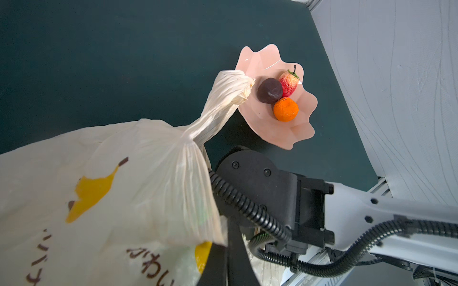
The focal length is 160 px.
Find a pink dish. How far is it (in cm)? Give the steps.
Position in the image: (261, 64)
Edges: (273, 44), (280, 147)
Apparent span = √((280 − 273)² + (147 − 44)²) = 103 px
Real span ≈ 24.4 cm
Depth = focal length × real span ÷ apparent span = 160 × 24.4 ÷ 103 = 37.9 cm
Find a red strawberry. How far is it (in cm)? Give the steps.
Position in the image: (288, 79)
Edges: (280, 83), (299, 79)
Apparent span = √((299 − 280)² + (83 − 79)²) = 19 px
Real span ≈ 4.4 cm
Depth = focal length × real span ÷ apparent span = 160 × 4.4 ÷ 19 = 37.1 cm
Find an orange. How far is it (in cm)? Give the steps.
Position in the image: (285, 107)
Edges: (277, 101), (294, 118)
Apparent span = √((294 − 277)² + (118 − 101)²) = 24 px
Real span ≈ 5.6 cm
Depth = focal length × real span ÷ apparent span = 160 × 5.6 ÷ 24 = 37.3 cm
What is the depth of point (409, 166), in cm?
52.6
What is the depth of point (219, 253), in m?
0.068
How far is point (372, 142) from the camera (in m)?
0.590
